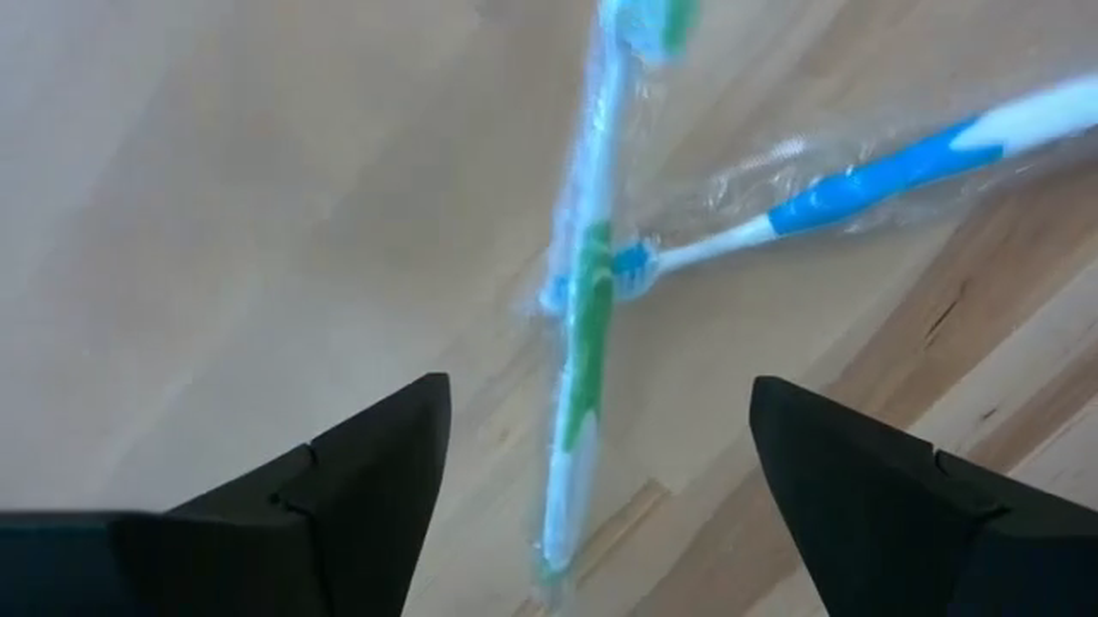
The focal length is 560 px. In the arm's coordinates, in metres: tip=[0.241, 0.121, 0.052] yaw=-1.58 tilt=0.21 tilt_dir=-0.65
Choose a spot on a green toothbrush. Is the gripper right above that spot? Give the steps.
Green toothbrush: at (584, 326)
Where the gripper would land: (576, 364)
Gap right in the picture: about 0.002 m
Gap up in the picture: about 0.010 m
Picture right, in the arm's axes = (cos(yaw), sin(yaw)) = (cos(-1.58), sin(-1.58)) = (-0.009, -1.000)
Picture up, in the arm's axes = (-sin(yaw), cos(yaw)) = (1.000, -0.009)
Move = gap right * picture right + gap up * picture up = 0.002 * (-0.009, -1.000) + 0.010 * (1.000, -0.009) = (0.010, -0.002) m
Target = tip + move = (0.241, 0.121) + (0.010, -0.002) = (0.251, 0.119) m
Length of the move = sqrt(0.010^2 + (-0.002)^2) = 0.010 m
Lined up (within 0.02 m)? 0.010 < 0.02, so yes
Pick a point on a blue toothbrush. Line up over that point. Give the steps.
Blue toothbrush: at (858, 179)
Where the gripper would land: (576, 364)
Gap right in the picture: about 0.077 m
Gap up in the picture: about 0.047 m
Picture right, in the arm's axes = (cos(yaw), sin(yaw)) = (cos(-1.58), sin(-1.58)) = (-0.009, -1.000)
Picture up, in the arm's axes = (-sin(yaw), cos(yaw)) = (1.000, -0.009)
Move = gap right * picture right + gap up * picture up = 0.077 * (-0.009, -1.000) + 0.047 * (1.000, -0.009) = (0.046, -0.077) m
Target = tip + move = (0.241, 0.121) + (0.046, -0.077) = (0.287, 0.044) m
Length of the move = sqrt(0.046^2 + (-0.077)^2) = 0.090 m
Lined up already (within 0.02 m)? 0.090 >= 0.02, so no
